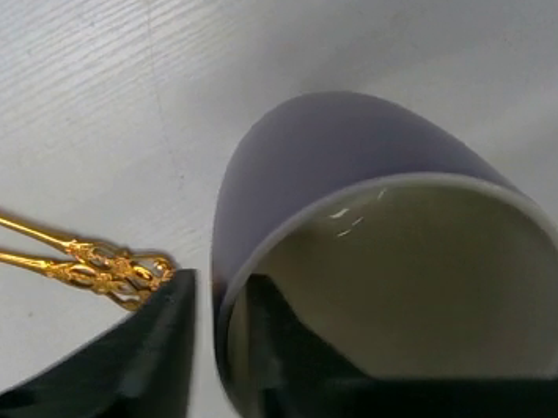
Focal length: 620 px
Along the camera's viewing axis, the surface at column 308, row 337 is 0.101 metres out.
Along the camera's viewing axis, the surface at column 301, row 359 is 0.090 metres out.
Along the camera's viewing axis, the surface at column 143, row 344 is 0.095 metres out.
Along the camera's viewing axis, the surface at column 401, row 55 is 0.298 metres out.
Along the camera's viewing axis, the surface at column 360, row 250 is 0.193 metres out.
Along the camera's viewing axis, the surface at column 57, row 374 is 0.083 metres out.
